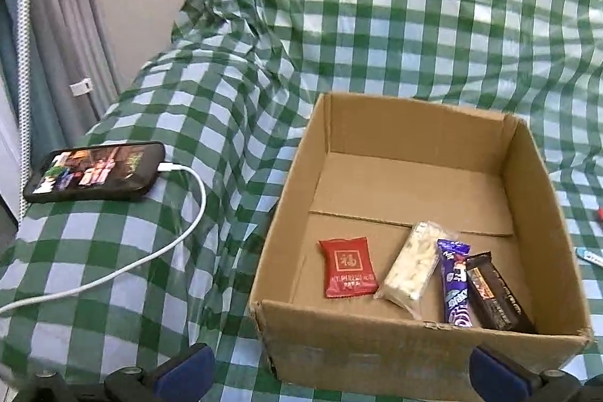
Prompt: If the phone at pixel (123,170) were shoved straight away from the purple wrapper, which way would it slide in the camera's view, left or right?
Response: left

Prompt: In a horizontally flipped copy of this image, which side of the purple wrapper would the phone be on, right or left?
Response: right

